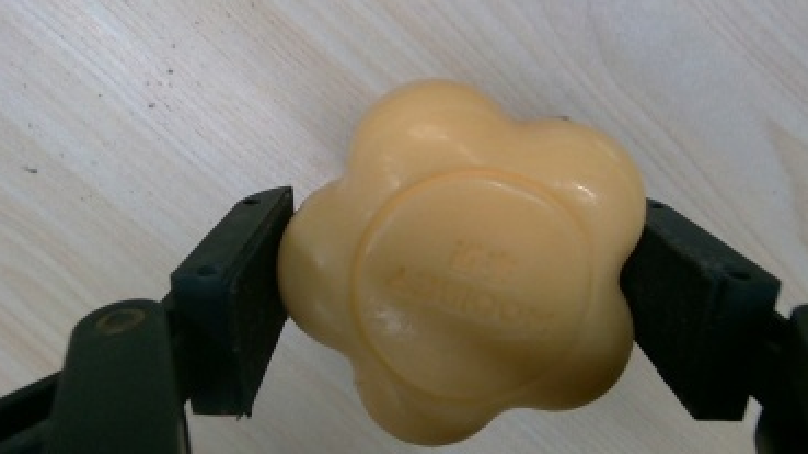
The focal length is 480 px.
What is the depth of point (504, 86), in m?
0.138
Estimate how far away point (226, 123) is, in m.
0.145
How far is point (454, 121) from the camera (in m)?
0.073
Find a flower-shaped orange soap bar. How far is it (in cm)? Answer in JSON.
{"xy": [454, 251], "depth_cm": 7.0}
